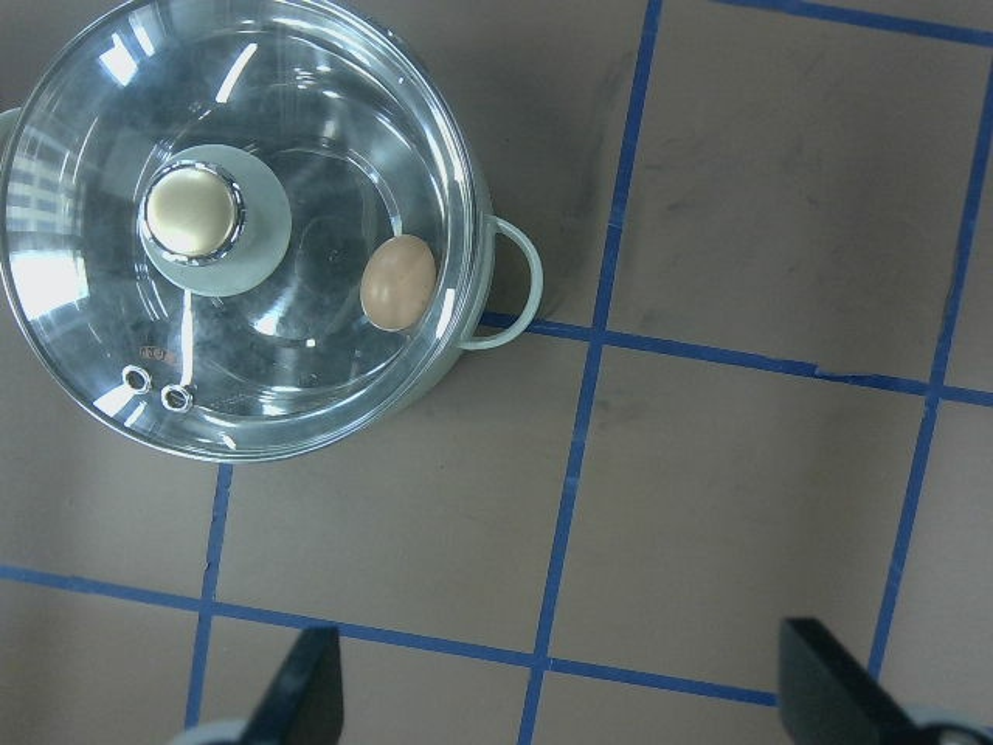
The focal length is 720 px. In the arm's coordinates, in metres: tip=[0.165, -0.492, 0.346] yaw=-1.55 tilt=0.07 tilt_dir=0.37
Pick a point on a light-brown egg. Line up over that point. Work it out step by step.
Light-brown egg: at (401, 275)
Spot straight below the gripper: (532, 443)
Gap right in the picture ≈ -0.077 m
Gap up in the picture ≈ 0.111 m
Picture right, in the arm's axes = (cos(yaw), sin(yaw)) = (cos(-1.55), sin(-1.55)) = (0.021, -1.000)
Picture up, in the arm's axes = (-sin(yaw), cos(yaw)) = (1.000, 0.021)
Move = gap right × picture right + gap up × picture up = -0.077 × (0.021, -1.000) + 0.111 × (1.000, 0.021) = (0.109, 0.079) m
New position = tip + move = (0.165, -0.492) + (0.109, 0.079) = (0.274, -0.413) m
Length of the move = √(0.109² + 0.079²) = 0.135 m
Lined up already (within 0.02 m)? 0.135 ≥ 0.02, so no
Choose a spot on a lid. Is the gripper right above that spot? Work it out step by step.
Lid: at (214, 162)
Spot straight below the gripper: (532, 443)
Gap right in the picture ≈ -0.139 m
Gap up in the picture ≈ 0.150 m
Picture right, in the arm's axes = (cos(yaw), sin(yaw)) = (cos(-1.55), sin(-1.55)) = (0.021, -1.000)
Picture up, in the arm's axes = (-sin(yaw), cos(yaw)) = (1.000, 0.021)
Move = gap right × picture right + gap up × picture up = -0.139 × (0.021, -1.000) + 0.150 × (1.000, 0.021) = (0.147, 0.142) m
New position = tip + move = (0.165, -0.492) + (0.147, 0.142) = (0.312, -0.350) m
Length of the move = √(0.147² + 0.142²) = 0.204 m
Lined up (within 0.02 m)? 0.204 ≥ 0.02, so no
